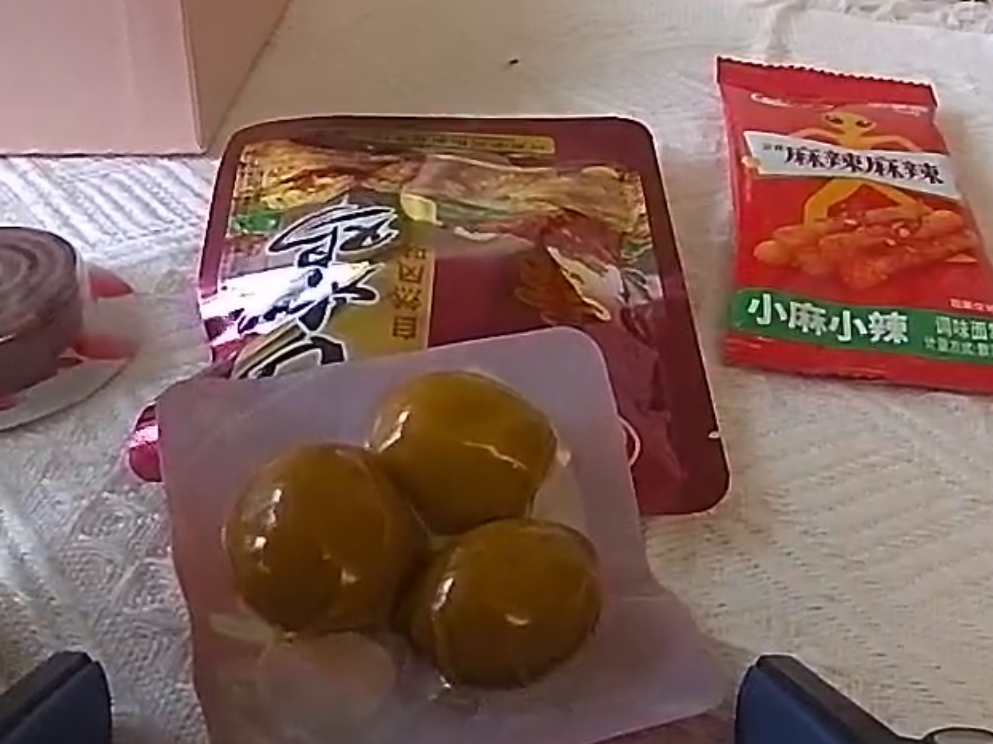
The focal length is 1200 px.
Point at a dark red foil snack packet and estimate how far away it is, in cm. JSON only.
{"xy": [355, 233], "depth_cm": 22.2}
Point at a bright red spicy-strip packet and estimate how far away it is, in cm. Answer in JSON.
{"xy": [861, 270], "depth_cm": 23.3}
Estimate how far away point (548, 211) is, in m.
0.239
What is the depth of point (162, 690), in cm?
16.2
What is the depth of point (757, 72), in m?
0.314
